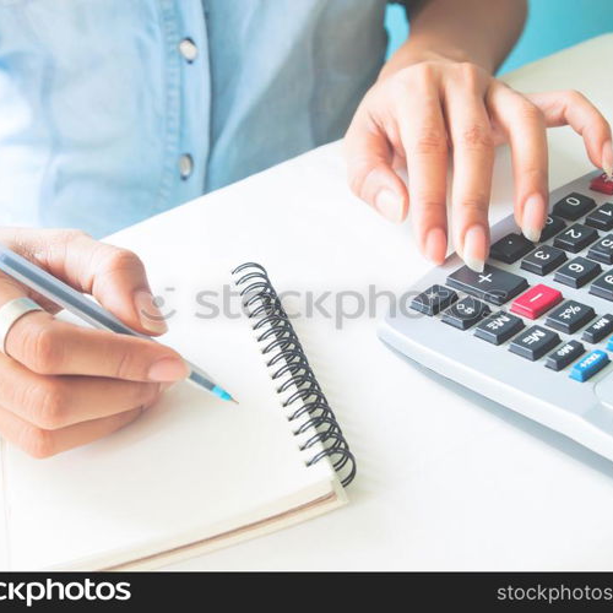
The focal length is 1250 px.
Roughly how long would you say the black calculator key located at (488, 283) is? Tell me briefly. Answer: Roughly 0.027 m.
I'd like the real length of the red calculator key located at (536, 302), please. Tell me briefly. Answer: Probably 0.017 m.
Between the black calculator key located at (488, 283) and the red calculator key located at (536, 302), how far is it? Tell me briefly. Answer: Roughly 0.023 m in a straight line.
